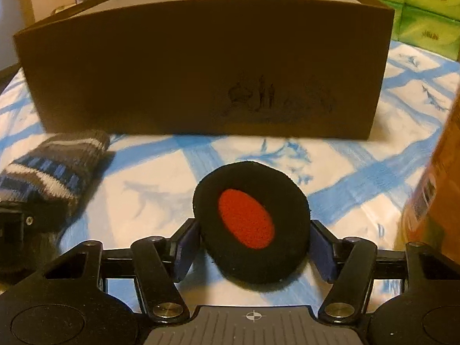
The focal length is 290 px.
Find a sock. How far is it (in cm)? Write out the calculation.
Position in the image: (253, 214)
Edges: (202, 239), (307, 204)
Apparent size = √((307 - 202)² + (239 - 204)²) = 111 px
Physical size ≈ 5.9 cm
Depth = focal length · physical size / apparent size = 290 · 5.9 / 111 = 15.4 cm
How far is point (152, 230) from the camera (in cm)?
17.3
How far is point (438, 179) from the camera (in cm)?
11.3
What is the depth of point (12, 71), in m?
2.04
